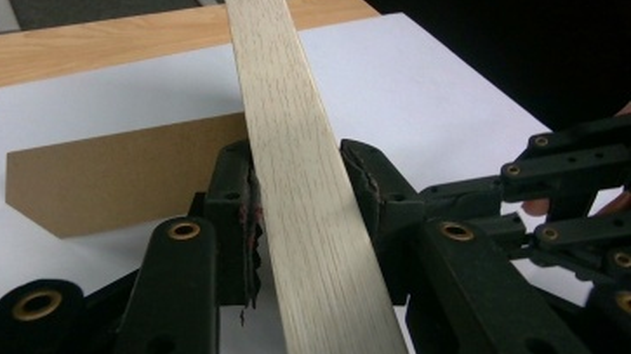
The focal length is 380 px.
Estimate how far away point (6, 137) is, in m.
0.28
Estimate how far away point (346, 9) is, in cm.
56.7
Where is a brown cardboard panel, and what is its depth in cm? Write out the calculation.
Location: (120, 169)
Opposite edges: (120, 132), (136, 223)
Span in pixels = √((136 - 120)² + (223 - 132)²) = 92 px
Real span ≈ 6.1 cm
Distance from the camera = focal length × real span / span in pixels = 380 × 6.1 / 92 = 25.2 cm
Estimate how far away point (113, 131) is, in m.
0.31
